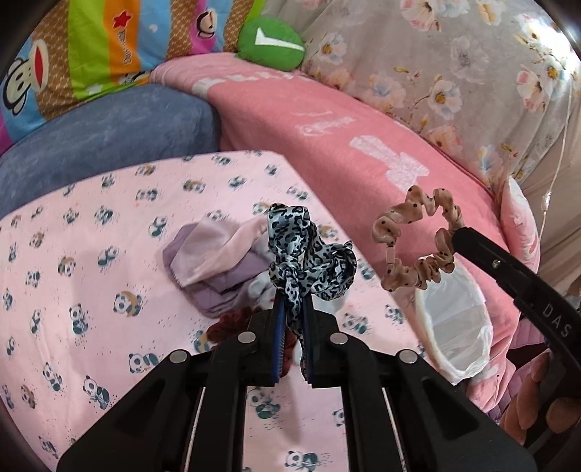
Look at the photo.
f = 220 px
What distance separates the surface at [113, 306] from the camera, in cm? The distance from the camera to the surface at [113, 306] is 17.6cm.
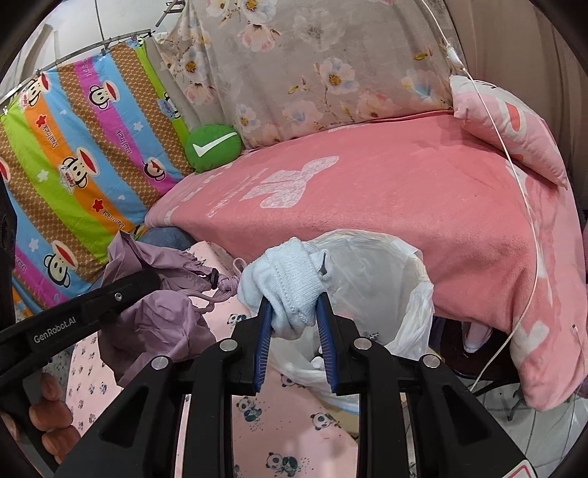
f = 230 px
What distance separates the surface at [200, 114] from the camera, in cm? The distance from the camera to the surface at [200, 114] is 111.3cm.
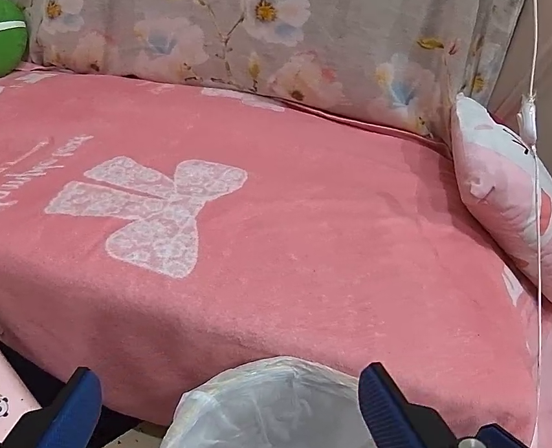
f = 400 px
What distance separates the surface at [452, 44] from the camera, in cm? The distance from the camera to the surface at [452, 44] is 75.5cm.
